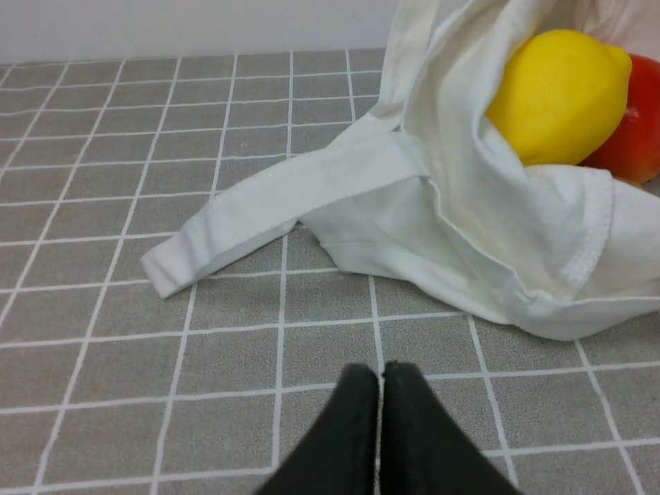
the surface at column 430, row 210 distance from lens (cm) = 30
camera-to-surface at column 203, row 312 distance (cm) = 31
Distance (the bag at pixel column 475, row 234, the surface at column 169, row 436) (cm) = 16
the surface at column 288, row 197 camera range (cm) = 27
